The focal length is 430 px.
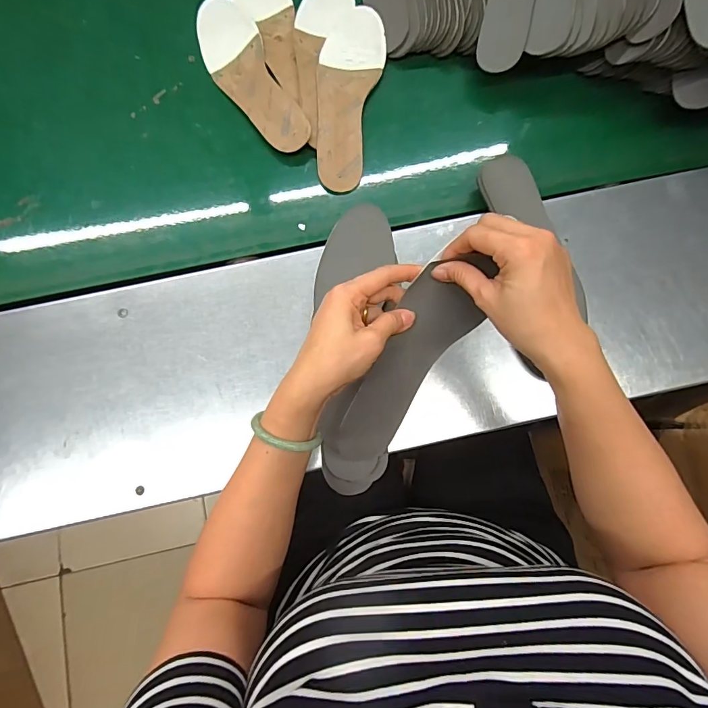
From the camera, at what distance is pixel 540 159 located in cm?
55.6

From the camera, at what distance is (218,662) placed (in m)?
0.27

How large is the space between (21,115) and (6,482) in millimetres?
475

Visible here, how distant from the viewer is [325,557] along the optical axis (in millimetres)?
409

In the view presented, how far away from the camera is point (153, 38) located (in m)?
0.59

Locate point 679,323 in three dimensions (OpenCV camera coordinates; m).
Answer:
(0.366, -0.034, 0.478)

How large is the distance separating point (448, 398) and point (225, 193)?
41.5cm

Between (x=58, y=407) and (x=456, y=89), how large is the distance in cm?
61.8

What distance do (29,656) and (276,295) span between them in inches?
48.21

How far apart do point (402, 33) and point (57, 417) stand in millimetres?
624

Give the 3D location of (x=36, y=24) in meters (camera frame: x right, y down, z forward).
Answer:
(-0.450, -0.466, 0.606)

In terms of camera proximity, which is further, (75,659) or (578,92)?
(75,659)

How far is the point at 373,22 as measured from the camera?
1.854 feet

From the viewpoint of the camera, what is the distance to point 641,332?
0.48 metres

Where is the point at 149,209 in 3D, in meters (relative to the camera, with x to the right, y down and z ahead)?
(-0.253, -0.178, 0.528)

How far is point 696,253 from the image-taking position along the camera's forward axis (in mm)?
487

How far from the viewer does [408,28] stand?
552 mm

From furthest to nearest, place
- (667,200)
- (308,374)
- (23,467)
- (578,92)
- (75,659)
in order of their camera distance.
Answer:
(75,659) > (578,92) > (667,200) > (23,467) > (308,374)

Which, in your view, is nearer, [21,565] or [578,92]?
[578,92]

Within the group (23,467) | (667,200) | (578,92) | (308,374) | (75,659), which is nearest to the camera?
(308,374)

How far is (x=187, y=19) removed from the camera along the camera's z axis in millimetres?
585

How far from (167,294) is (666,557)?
0.53 metres
